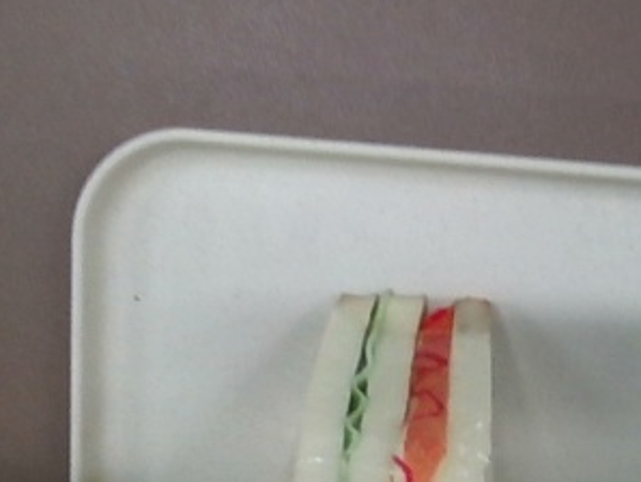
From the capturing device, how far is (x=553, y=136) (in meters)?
0.249

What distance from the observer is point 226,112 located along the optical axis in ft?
0.864

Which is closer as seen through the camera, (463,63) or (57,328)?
(463,63)

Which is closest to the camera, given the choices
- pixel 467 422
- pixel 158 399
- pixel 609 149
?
pixel 467 422

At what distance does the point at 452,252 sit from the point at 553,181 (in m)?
0.037

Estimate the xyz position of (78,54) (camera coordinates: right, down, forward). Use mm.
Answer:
(-72, -55, 269)

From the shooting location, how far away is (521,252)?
25.0cm

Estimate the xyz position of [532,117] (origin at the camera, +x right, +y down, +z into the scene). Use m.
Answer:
(0.063, -0.036, 0.249)

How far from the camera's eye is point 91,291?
0.265 meters

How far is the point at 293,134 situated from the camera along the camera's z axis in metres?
0.261

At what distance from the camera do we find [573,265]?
9.77 inches

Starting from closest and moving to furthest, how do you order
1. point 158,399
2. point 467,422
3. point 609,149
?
point 467,422, point 609,149, point 158,399

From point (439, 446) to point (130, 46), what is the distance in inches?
5.97

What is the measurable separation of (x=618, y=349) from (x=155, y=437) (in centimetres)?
14.9

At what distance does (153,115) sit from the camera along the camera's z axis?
267mm

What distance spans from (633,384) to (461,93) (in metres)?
0.103

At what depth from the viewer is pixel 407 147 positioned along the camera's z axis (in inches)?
10.06

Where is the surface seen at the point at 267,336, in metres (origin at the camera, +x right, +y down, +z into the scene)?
(-0.016, 0.030, 0.263)

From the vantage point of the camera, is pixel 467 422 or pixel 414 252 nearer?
pixel 467 422

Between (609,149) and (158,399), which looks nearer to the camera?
(609,149)

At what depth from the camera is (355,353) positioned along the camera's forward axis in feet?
0.795

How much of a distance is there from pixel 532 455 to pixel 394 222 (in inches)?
3.34

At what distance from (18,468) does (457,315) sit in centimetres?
15.5
